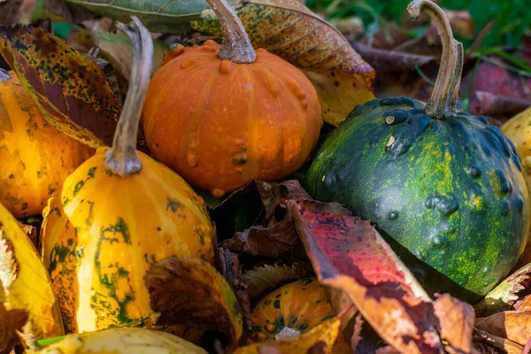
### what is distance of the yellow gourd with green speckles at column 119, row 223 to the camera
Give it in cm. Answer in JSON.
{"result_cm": 40.3}

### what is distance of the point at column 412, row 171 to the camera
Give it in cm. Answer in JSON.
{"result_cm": 44.9}

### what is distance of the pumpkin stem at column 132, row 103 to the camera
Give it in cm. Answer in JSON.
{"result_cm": 36.9}

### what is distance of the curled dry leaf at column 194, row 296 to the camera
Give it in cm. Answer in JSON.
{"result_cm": 40.8}

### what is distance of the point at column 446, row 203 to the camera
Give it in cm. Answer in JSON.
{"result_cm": 44.0}

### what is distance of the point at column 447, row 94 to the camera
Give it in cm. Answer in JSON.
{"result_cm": 47.1}

